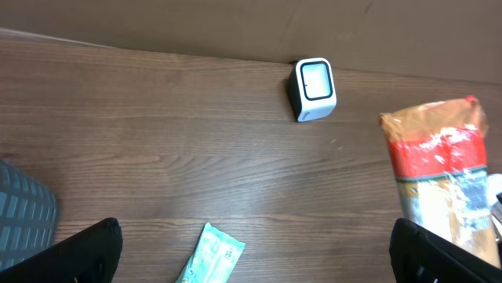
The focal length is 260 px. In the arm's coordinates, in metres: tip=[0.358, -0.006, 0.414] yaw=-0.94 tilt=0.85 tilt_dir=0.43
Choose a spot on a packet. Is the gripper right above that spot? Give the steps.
Packet: pixel (443, 181)
Spot straight below the gripper: (202, 240)
Error right in the image ≈ 0.220 m
Error up in the image ≈ 0.055 m
Image right, in the arm's axes = (cos(yaw), sin(yaw)) = (cos(-0.94), sin(-0.94)) = (0.590, -0.808)
Image up, in the arm's axes = (-sin(yaw), cos(yaw)) = (0.808, 0.590)
Move = error right * image right + error up * image up = 0.220 * (0.590, -0.808) + 0.055 * (0.808, 0.590) = (0.174, -0.145) m
Target = tip + move = (0.358, -0.006) + (0.174, -0.145) = (0.532, -0.151) m
Length of the move = sqrt(0.174^2 + (-0.145)^2) = 0.226 m
Lined up (within 0.02 m)? 0.226 >= 0.02, so no
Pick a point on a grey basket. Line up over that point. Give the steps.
Grey basket: pixel (23, 212)
Spot straight below the gripper: (202, 240)
Error right in the image ≈ -0.238 m
Error up in the image ≈ 0.029 m
Image right, in the arm's axes = (cos(yaw), sin(yaw)) = (cos(-0.94), sin(-0.94)) = (0.590, -0.808)
Image up, in the arm's axes = (-sin(yaw), cos(yaw)) = (0.808, 0.590)
Move = error right * image right + error up * image up = -0.238 * (0.590, -0.808) + 0.029 * (0.808, 0.590) = (-0.117, 0.209) m
Target = tip + move = (0.358, -0.006) + (-0.117, 0.209) = (0.241, 0.203) m
Length of the move = sqrt((-0.117)^2 + 0.209^2) = 0.240 m
Lined up already (within 0.02 m)? 0.240 >= 0.02, so no
